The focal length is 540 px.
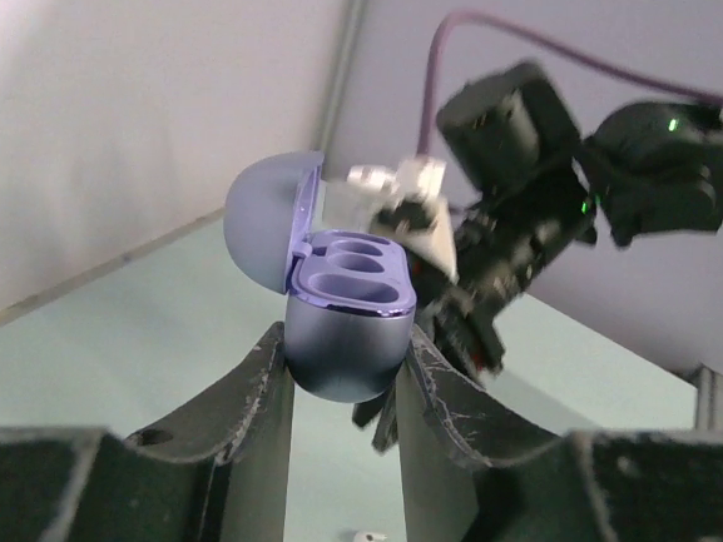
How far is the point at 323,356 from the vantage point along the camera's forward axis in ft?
0.365

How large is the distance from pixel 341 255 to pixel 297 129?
0.832m

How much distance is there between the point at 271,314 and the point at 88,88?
32.2 cm

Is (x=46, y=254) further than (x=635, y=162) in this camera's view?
Yes

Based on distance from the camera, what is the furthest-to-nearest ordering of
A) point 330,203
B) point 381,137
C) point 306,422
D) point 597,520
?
1. point 381,137
2. point 330,203
3. point 306,422
4. point 597,520

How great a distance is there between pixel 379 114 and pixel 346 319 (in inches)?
33.95

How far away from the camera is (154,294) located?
65.1cm

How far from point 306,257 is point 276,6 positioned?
2.286 feet

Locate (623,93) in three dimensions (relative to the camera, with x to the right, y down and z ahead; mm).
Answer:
(354, -241, 727)

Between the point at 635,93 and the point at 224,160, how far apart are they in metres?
0.578

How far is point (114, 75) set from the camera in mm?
557

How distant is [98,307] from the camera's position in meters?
0.614

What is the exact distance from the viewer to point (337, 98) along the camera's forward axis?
0.938 m

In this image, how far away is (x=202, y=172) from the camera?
0.761 meters

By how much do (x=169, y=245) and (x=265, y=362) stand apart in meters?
0.667

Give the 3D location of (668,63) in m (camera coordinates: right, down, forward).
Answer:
(0.393, -0.266, 0.687)

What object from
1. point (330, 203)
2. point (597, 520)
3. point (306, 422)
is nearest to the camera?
point (597, 520)

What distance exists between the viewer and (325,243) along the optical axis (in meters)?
0.131

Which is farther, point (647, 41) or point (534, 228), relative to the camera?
point (647, 41)

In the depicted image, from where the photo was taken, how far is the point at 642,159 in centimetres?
30.1

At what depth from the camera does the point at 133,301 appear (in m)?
0.636

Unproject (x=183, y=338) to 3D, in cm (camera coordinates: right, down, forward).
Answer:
(-20.2, 7.7, 60.9)

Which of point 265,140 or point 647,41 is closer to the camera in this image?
point 647,41
